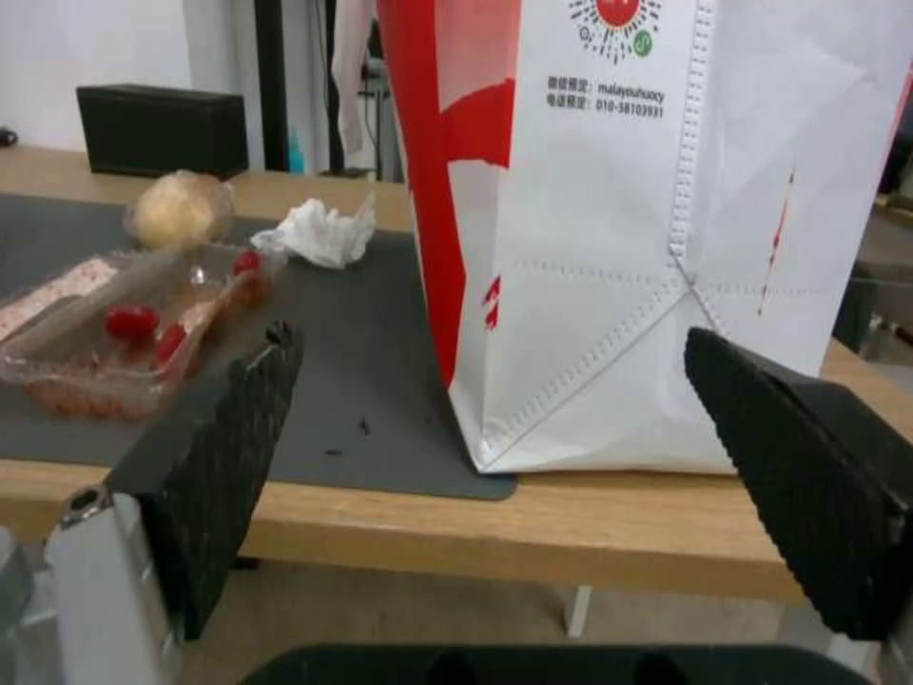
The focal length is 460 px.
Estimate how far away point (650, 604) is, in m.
1.19
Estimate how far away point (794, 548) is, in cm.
8.6
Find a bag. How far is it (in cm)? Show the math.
Position in the image: (656, 229)
Edges: (416, 237), (862, 237)
Span in pixels = 862 - 416 = 446 px
Physical span ≈ 25.3 cm
Depth = focal length * physical span / span in pixels = 460 * 25.3 / 446 = 26.1 cm
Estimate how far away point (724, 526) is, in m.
0.27
